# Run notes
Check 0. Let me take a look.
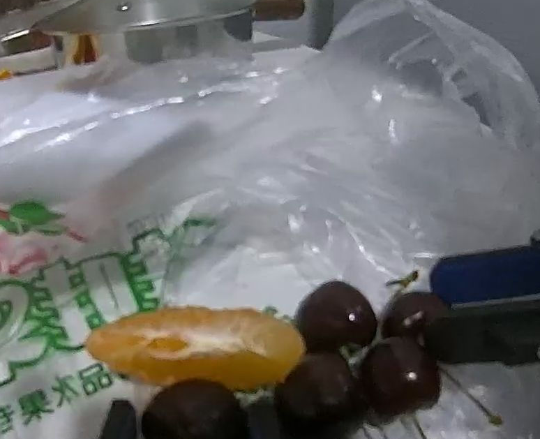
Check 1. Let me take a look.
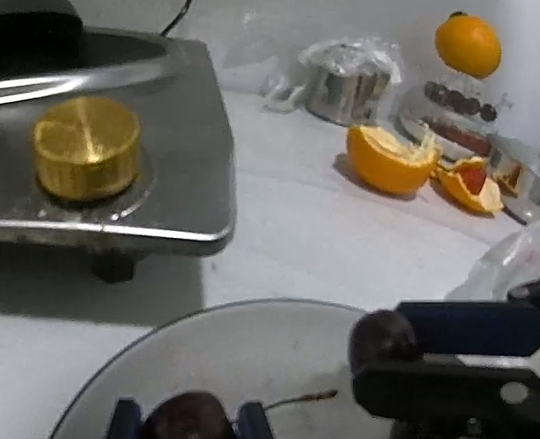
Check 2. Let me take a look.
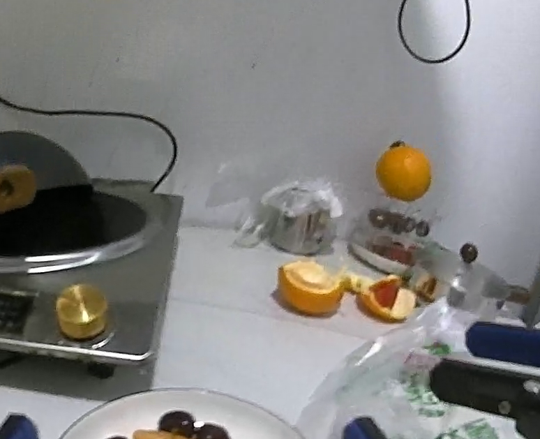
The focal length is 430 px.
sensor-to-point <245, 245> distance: 71.5 centimetres
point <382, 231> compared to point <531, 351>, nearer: point <531, 351>
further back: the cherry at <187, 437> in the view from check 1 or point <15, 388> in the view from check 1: point <15, 388> in the view from check 1
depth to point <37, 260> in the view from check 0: 13.8 centimetres
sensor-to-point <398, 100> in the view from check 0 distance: 16.1 centimetres
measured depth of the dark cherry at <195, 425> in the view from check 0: 9.7 centimetres
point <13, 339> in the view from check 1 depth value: 15.8 centimetres
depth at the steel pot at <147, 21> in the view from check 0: 25.8 centimetres
